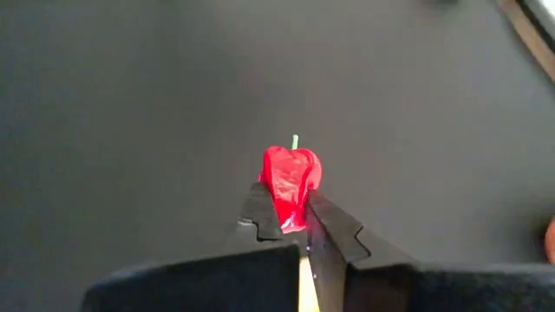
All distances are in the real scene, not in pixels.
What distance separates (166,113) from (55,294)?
0.651 ft

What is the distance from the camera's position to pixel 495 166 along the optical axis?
0.935 feet

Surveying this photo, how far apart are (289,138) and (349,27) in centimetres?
15.9

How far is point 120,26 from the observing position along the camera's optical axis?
340mm

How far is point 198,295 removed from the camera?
44 mm

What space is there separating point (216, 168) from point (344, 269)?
236 millimetres

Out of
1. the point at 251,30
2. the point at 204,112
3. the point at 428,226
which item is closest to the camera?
the point at 428,226

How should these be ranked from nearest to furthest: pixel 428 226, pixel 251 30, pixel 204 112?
pixel 428 226
pixel 204 112
pixel 251 30

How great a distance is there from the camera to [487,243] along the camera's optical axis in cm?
26.4

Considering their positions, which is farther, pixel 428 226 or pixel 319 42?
pixel 319 42

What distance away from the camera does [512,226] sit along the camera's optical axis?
0.878ft

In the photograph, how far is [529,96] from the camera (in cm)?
30.7

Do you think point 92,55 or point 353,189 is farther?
point 92,55

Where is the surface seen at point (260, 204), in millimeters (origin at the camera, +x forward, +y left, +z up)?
(91, 5, -15)

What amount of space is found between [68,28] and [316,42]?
0.301 meters

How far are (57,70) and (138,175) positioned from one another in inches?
6.62

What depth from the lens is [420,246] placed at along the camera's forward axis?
0.264m

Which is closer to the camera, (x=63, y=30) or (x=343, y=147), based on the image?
(x=343, y=147)

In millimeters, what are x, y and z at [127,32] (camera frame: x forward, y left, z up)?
(337, 180, 149)

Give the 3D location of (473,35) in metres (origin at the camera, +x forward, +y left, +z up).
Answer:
(0.331, -0.233, 0.143)

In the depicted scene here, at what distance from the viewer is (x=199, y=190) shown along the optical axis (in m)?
0.281

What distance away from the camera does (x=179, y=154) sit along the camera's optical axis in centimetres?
29.2

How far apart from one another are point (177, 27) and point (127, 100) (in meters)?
0.107
